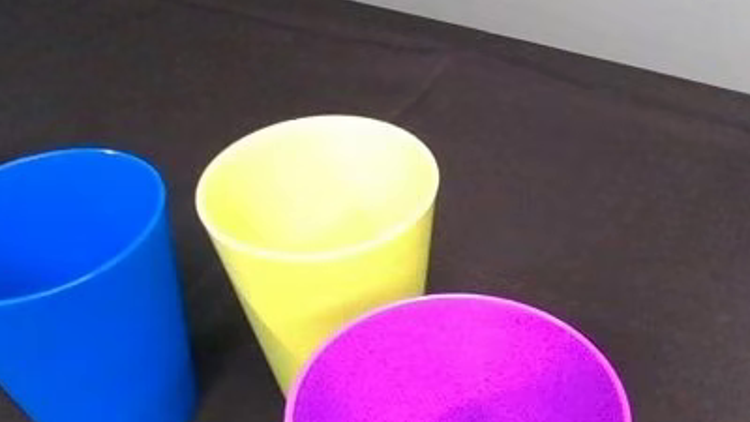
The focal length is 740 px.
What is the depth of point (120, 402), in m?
0.201
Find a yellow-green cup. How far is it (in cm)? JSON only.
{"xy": [314, 209], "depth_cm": 23.2}
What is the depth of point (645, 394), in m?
0.239
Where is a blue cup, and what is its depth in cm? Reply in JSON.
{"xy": [44, 261], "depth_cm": 22.4}
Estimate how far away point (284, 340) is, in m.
0.199
